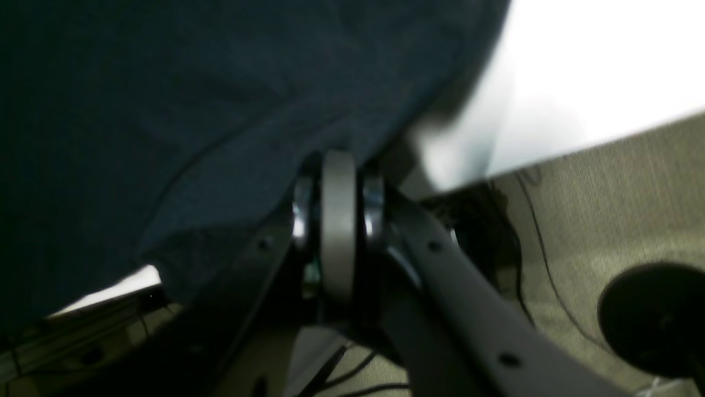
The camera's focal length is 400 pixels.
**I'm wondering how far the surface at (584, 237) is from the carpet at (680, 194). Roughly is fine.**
Straight line: 16 centimeters.

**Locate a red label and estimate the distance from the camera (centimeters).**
I'd need a view that shows the red label, and this one doesn't.

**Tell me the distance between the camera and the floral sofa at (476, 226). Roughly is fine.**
I can't answer that: there isn't a floral sofa in the photo.

